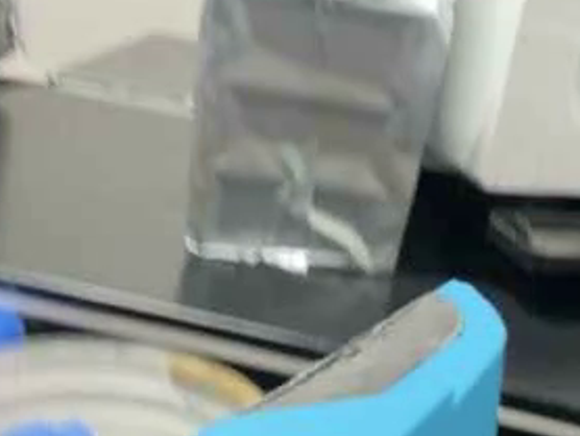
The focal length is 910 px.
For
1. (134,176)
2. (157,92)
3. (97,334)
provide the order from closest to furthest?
(97,334)
(134,176)
(157,92)

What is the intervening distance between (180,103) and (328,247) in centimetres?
26.6

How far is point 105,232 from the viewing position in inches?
15.47

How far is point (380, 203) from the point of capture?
371 mm

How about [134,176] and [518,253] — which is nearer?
[518,253]

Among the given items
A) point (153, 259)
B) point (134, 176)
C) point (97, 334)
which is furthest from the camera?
point (134, 176)

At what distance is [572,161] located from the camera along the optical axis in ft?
1.241

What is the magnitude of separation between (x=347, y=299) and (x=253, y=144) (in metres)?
0.072

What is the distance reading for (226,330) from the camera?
331 mm

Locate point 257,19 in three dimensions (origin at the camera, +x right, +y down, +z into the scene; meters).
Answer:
(-0.012, -0.076, 0.349)

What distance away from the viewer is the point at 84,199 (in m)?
0.425

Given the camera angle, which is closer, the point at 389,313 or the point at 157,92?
the point at 389,313

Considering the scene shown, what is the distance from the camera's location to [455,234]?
0.434 metres

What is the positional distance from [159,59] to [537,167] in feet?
1.443

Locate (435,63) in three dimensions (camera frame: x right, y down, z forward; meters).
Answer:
(0.056, -0.060, 0.349)

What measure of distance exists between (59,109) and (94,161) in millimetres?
96

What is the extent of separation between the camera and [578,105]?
1.231 ft

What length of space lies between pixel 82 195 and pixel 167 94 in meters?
0.217

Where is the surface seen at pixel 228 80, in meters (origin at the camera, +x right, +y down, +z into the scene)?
(-0.024, -0.054, 0.357)

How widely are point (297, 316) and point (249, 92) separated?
89mm

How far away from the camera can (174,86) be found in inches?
25.92

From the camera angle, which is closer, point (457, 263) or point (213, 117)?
point (213, 117)

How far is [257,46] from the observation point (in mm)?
352
